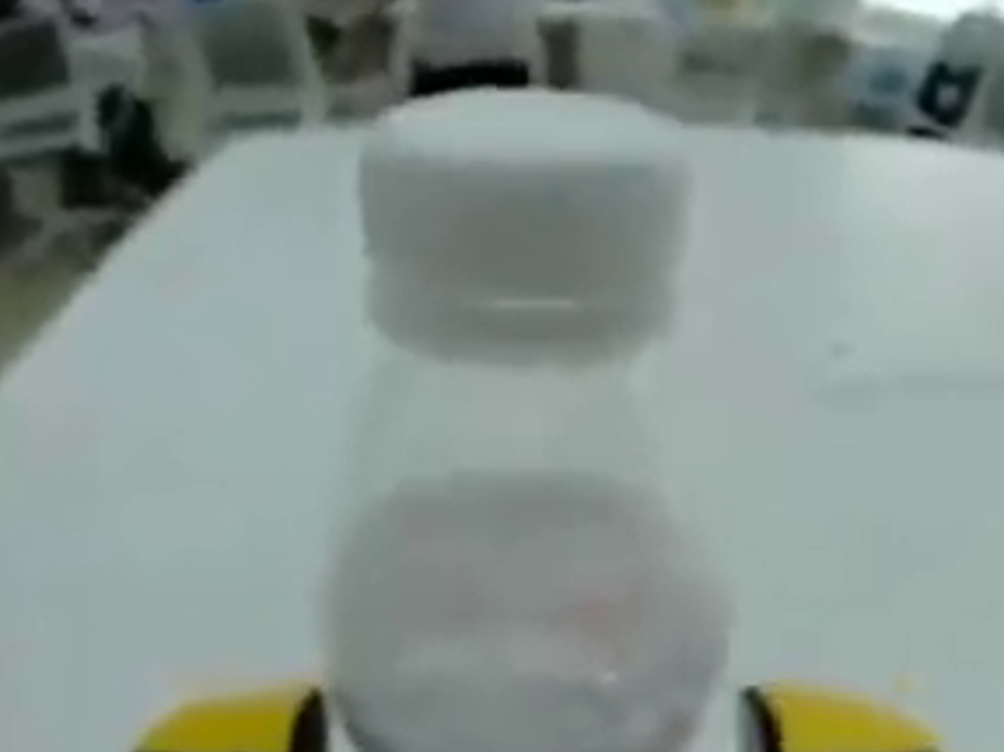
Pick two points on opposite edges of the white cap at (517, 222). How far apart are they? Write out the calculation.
True span: about 2.8 cm
Edge pixels: (365, 222), (680, 222)
Span in the image = 680 - 365 = 315 px
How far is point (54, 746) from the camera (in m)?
0.17
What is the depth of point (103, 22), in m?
2.60
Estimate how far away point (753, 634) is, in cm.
22.5
